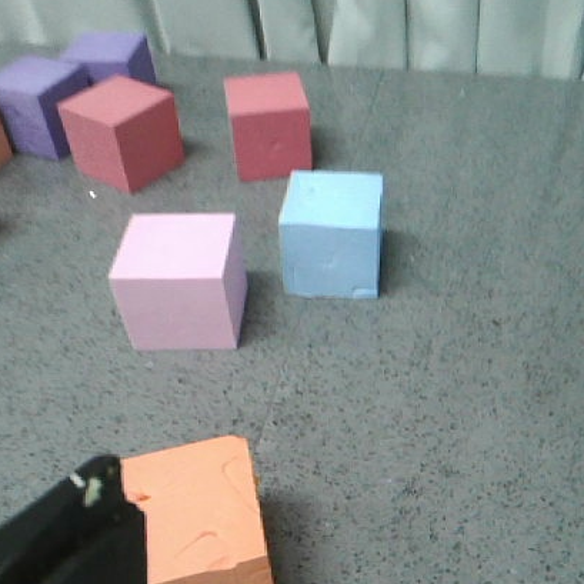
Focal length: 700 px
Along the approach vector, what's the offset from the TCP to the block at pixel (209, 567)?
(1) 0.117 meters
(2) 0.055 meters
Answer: (1)
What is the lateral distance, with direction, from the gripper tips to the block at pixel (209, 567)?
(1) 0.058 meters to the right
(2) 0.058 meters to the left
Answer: (2)
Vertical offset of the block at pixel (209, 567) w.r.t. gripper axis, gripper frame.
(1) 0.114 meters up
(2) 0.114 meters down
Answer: (2)
